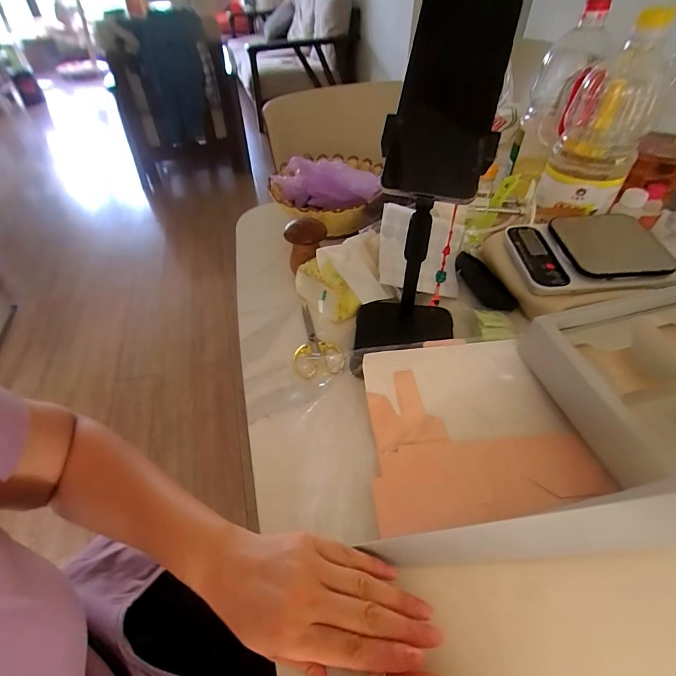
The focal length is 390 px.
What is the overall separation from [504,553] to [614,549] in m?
0.07

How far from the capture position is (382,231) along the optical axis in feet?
1.73

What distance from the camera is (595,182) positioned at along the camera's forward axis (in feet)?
1.87

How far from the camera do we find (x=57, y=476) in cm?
32.7

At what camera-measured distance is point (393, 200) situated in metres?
0.52

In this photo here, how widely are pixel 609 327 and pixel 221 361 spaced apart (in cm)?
128.3

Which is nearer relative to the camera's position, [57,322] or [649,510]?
[649,510]

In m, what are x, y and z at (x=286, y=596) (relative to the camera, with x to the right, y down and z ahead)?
(-0.036, 0.175, 0.255)

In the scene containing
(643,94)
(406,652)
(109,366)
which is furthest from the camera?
(109,366)

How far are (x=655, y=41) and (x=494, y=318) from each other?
367 mm

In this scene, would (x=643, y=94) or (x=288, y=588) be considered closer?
(x=288, y=588)

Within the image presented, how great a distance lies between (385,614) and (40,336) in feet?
7.13

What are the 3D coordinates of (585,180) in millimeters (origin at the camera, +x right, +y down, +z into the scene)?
(345, -220, 573)

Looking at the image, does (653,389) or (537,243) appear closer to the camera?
(653,389)

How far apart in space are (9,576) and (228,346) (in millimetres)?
1320

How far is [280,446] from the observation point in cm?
39.8

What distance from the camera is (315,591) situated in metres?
0.26

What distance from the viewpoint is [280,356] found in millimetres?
488

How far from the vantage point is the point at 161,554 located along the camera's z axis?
305mm

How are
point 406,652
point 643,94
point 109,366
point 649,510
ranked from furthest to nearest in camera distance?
point 109,366 > point 643,94 > point 649,510 > point 406,652

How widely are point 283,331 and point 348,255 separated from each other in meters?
0.13

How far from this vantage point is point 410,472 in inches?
14.42

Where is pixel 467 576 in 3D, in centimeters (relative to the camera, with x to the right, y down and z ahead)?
(9.7, 18.2, 29.7)
